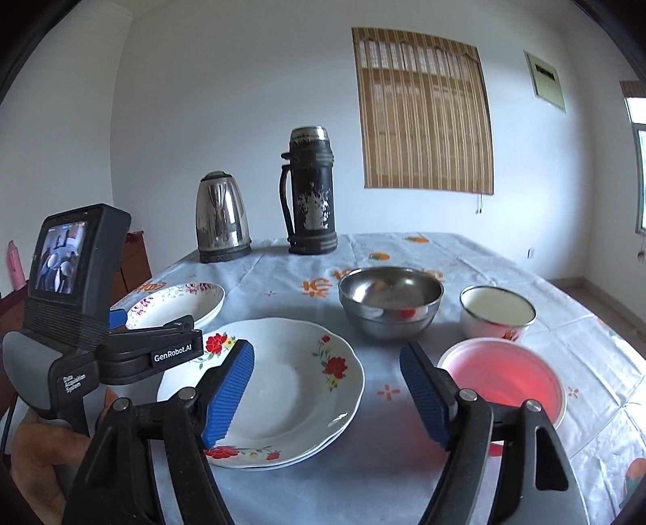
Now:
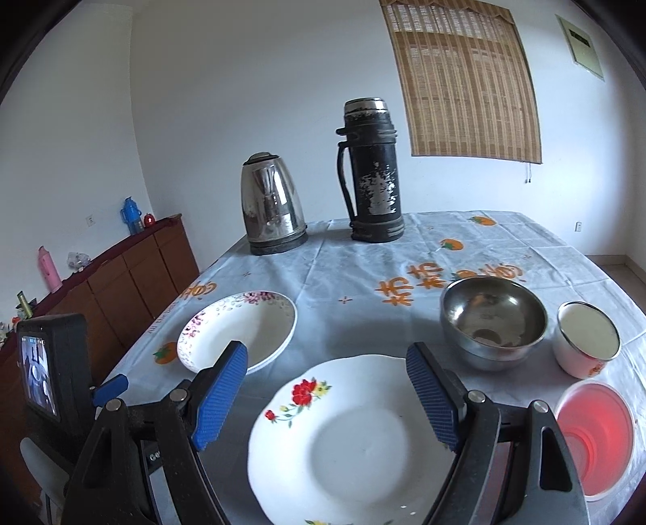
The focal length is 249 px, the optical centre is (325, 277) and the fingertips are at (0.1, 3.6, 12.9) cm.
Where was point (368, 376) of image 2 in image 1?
[269, 334]
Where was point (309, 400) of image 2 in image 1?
[219, 350]
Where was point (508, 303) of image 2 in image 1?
[405, 285]
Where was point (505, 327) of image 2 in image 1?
[405, 305]
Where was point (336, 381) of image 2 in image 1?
[243, 336]
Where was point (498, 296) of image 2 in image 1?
[396, 280]
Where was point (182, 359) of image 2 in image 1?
[128, 327]
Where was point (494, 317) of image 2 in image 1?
[395, 300]
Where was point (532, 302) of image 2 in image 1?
[431, 282]
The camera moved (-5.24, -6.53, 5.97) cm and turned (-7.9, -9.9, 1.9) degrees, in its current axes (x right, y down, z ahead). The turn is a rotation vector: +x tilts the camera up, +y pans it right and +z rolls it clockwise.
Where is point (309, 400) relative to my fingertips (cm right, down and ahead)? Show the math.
Same point in image 1: (219, 350)
Lens distortion: small
Without the rotation = (219, 350) rotated by (7.9, 9.9, -1.9) degrees = (271, 313)
Disparity in y = 313 - 400 = -87 px
Pixels from centre = 313 - 277 = 36 px
Depth = (focal length * move down - pixels from centre * move ahead) / disparity = (249 * (-6.53) - 36 * 5.97) / (-87) = (-1625.97 - 214.92) / (-87) = -1840.89 / (-87) = 21.2 cm
Right of the camera: about -1.5 cm
Down from the camera: about 11.5 cm
Offset = (right, down, depth) - fingertips = (-1.5, 11.5, 21.2) - (0.1, 3.6, 12.9) = (-1.6, 7.9, 8.3) cm
Is that point where the fingertips would close? no
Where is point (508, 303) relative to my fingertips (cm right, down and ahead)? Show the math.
Same point in image 1: (405, 285)
Lens distortion: too large to triangulate
Depth: about 23.3 cm
Right of the camera: about 21.5 cm
Down from the camera: about 3.0 cm
Offset = (right, down, depth) - fingertips = (21.5, 3.0, 23.3) - (0.1, 3.6, 12.9) = (21.4, -0.6, 10.4) cm
Is that point where the fingertips would close? no
